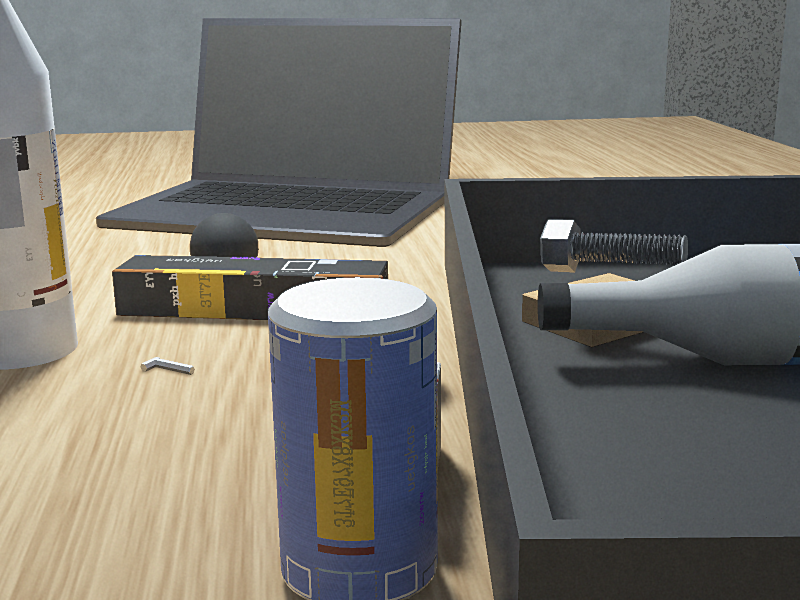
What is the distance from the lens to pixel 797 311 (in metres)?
0.623

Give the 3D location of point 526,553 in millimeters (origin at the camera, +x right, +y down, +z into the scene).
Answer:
(39, 79, 326)

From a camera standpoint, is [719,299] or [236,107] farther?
[236,107]

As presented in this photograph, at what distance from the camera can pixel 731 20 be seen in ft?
6.771

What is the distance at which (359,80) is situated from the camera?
3.902 ft

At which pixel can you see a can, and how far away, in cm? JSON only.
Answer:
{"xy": [355, 438], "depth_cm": 39.1}

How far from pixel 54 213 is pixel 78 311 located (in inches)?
5.38

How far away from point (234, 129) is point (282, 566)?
0.873m

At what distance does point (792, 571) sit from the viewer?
32.8 cm

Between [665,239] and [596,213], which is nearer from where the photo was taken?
[665,239]

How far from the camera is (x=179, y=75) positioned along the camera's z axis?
140.42 inches

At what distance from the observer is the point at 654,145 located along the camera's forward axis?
1.530 m

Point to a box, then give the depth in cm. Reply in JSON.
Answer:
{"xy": [222, 283], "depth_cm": 76.8}

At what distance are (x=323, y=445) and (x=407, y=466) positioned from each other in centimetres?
3.4

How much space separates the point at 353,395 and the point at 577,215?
0.547 meters

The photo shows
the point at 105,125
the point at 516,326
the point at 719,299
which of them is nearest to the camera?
the point at 719,299

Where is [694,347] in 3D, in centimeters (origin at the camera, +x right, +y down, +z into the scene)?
(18.3, 2.9, 64.9)

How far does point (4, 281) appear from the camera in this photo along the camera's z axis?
665 millimetres

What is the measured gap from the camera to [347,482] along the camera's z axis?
39.6 cm
